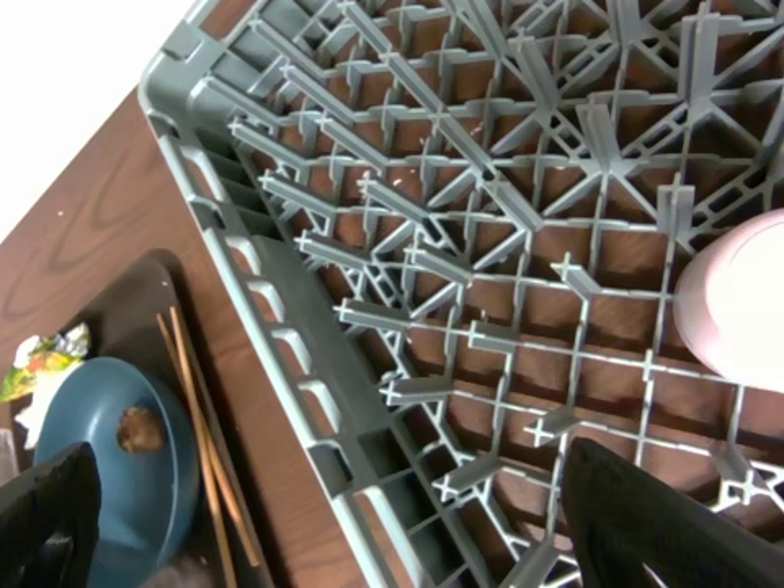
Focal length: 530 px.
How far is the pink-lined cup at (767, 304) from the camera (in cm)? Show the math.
Actual size ≈ 6.6 cm
Edges: (767, 213), (767, 389)
Apparent size = 389 − 213 = 176 px
Depth = focal length × actual size / apparent size = 530 × 6.6 / 176 = 19.9 cm
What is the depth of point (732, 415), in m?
0.26
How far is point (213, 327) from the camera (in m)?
0.48
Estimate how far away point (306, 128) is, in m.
0.42
